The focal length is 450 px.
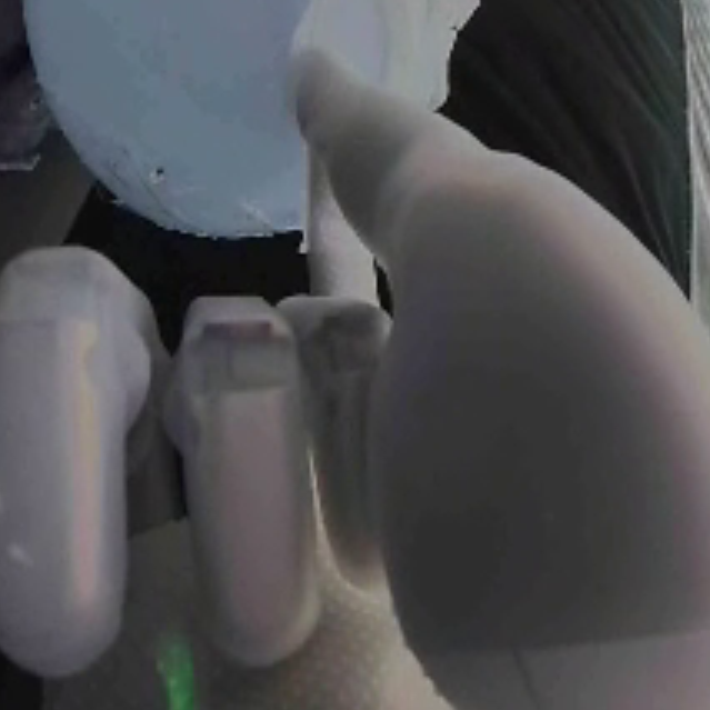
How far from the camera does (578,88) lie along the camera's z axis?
1148mm

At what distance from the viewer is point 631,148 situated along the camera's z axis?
1.25m

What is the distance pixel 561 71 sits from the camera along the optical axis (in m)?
1.12

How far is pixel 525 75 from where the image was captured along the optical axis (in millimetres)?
1048

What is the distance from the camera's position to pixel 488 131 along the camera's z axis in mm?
967

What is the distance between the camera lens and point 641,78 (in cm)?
133.2

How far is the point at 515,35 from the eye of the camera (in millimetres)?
1043

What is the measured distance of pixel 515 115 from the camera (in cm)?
102.0

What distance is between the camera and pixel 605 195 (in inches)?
45.27
